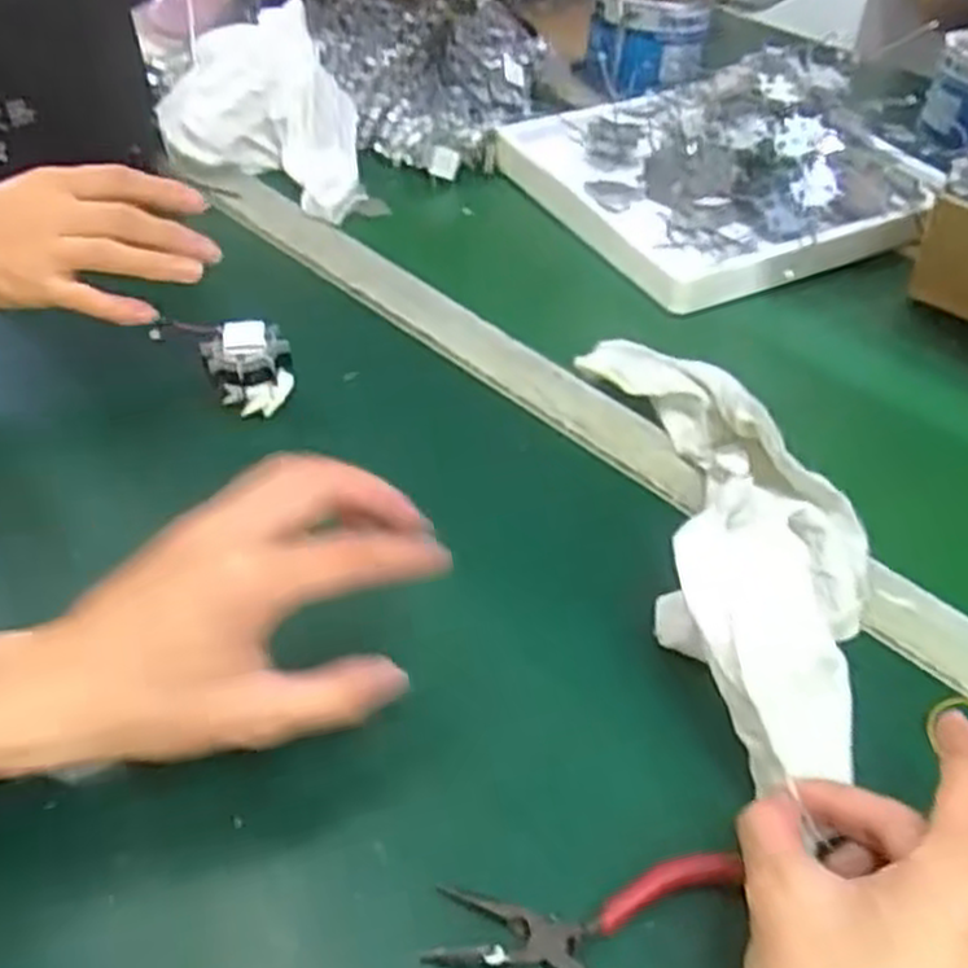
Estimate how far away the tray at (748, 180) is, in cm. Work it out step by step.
Opposite edges: (525, 194), (912, 79)
True size ≈ 29.7 cm
Size in pixels = √((912 - 525)² + (194 - 79)²) = 404 px
Focal length ≈ 980 px
Distance = focal length · true size / size in pixels = 980 · 29.7 / 404 = 72.0 cm
